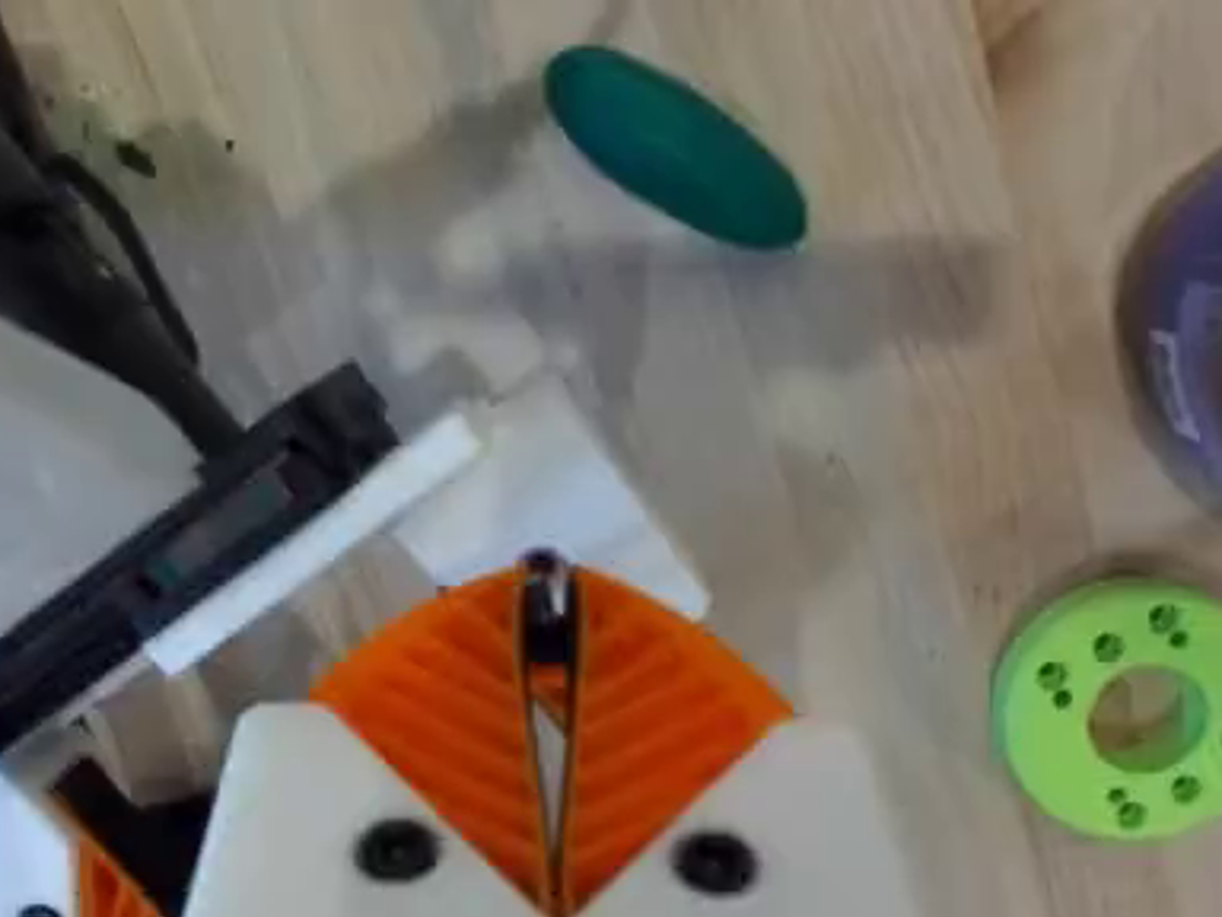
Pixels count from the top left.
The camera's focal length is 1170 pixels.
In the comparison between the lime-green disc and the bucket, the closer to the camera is the bucket.
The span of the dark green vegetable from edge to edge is 3.4 centimeters.
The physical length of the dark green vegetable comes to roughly 9.2 centimeters.
